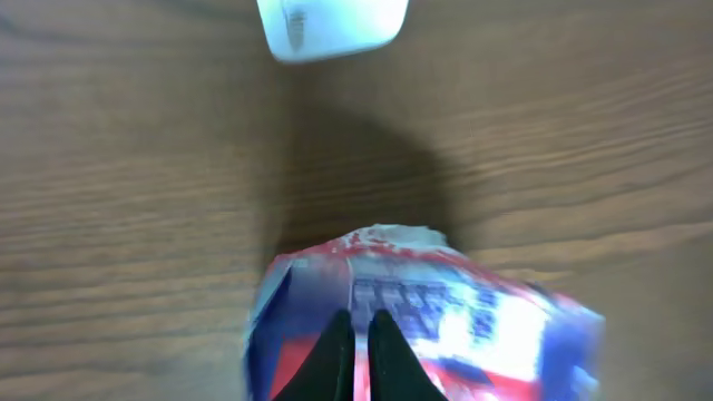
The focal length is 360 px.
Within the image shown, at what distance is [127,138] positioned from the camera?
8.94 inches

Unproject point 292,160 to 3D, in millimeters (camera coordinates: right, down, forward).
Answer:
(-44, -27, 239)

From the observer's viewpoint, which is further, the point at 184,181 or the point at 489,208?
the point at 489,208

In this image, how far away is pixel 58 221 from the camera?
0.715ft

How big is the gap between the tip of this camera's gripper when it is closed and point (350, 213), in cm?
14.8

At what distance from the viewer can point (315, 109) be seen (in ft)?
0.800

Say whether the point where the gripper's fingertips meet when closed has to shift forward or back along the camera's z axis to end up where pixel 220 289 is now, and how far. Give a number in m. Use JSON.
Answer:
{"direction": "forward", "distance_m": 0.131}

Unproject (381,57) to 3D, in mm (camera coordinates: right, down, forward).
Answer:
(15, -101, 253)

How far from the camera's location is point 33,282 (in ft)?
0.701

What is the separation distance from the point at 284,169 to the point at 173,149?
0.234 ft

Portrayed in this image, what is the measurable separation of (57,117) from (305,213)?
0.541ft

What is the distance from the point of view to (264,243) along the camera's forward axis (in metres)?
0.232

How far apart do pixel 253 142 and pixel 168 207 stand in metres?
0.067

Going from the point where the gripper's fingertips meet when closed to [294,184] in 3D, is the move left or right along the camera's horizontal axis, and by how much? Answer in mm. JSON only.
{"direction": "left", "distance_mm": 42}

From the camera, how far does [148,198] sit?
22.6 centimetres

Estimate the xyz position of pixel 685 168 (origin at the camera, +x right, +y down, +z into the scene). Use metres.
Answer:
(0.251, -0.025, 0.276)

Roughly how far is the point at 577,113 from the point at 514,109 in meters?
0.051

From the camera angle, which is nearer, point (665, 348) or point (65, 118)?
point (65, 118)

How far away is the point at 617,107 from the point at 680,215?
0.094 metres

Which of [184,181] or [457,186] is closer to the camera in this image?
[184,181]

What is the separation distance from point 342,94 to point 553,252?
185mm

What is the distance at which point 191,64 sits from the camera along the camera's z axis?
0.773 feet

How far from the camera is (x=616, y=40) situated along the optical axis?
0.279 m

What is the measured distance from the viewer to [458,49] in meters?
0.261

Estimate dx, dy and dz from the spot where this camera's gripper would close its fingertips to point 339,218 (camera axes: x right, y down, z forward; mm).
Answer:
(-13, -22, 144)
